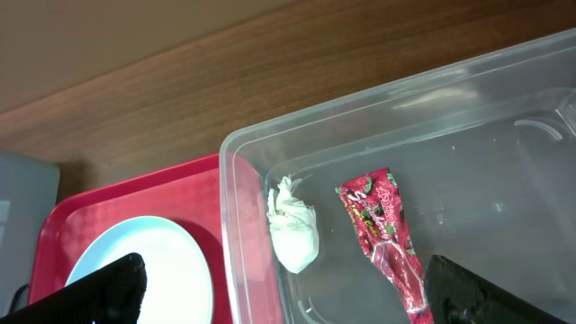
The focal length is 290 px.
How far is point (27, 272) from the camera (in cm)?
34.9
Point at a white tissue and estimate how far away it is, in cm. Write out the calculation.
Location: (291, 215)
Edge pixels: (284, 176), (301, 270)
Apparent span = sqrt((301 - 284)^2 + (270 - 176)^2) = 96 px
Real span: about 9.0 cm
Distance = focal length * real span / apparent span = 290 * 9.0 / 96 = 27.2 cm
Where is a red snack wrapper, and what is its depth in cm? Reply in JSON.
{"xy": [369, 193], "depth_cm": 28.1}
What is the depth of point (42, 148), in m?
0.451
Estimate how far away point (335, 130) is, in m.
0.262
